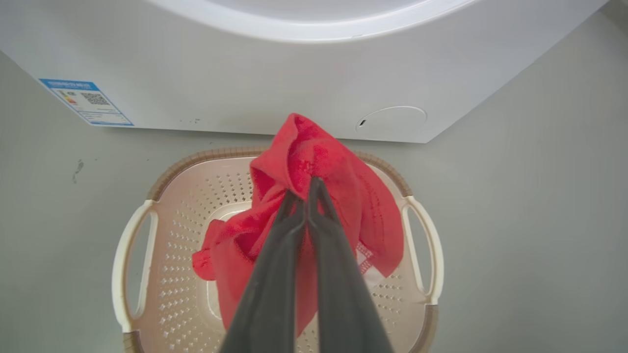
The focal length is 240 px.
Please tell me whether the spot at pixel 465,217 or the spot at pixel 562,57 is farther from the camera.
spot at pixel 562,57
Tell me the distance between the camera and the spot at pixel 236,104. In inches, please. Leave out the unit.
13.7
Straight-line distance, the spot at pixel 571,302 to the spot at pixel 70,189? In inches, please. Leave out the unit.
36.2
